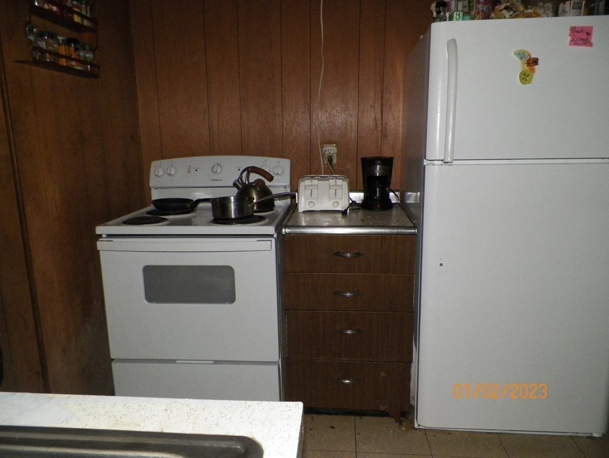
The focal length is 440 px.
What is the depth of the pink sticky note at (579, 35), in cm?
154.3
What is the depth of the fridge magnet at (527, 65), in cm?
157.7
